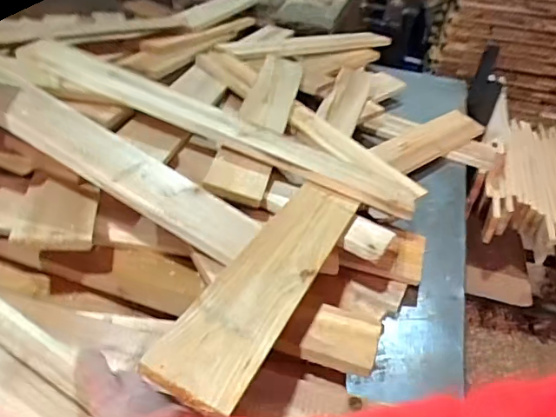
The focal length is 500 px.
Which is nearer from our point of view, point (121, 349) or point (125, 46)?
point (121, 349)

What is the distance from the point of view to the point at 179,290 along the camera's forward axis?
56.1cm

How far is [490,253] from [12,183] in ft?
4.002

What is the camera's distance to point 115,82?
0.705 m

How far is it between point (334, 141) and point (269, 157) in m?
0.185

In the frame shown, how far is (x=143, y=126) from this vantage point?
28.13 inches

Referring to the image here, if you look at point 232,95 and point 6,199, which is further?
point 232,95

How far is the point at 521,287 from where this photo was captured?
4.626 feet

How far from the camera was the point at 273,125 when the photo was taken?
2.879 feet

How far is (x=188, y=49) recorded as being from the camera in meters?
1.016

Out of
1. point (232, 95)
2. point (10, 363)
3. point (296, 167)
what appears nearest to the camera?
point (10, 363)

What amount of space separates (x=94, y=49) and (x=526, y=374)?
145.1 cm

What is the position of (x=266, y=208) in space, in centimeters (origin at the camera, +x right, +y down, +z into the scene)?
(-1.6, 0.1, 66.8)

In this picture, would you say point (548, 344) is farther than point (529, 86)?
No

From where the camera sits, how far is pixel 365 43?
4.225 ft

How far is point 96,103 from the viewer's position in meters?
0.686

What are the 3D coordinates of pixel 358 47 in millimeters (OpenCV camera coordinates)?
(205, -411, 1267)

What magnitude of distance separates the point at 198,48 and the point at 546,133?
103.9 centimetres

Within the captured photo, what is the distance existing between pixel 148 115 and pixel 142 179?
168 mm

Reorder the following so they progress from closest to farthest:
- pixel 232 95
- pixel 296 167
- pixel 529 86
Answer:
pixel 296 167
pixel 232 95
pixel 529 86

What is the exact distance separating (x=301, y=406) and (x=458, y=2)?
1.874 m

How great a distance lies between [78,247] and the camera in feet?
1.726

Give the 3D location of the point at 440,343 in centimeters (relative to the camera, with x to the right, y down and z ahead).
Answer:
(21.1, 17.6, 64.8)
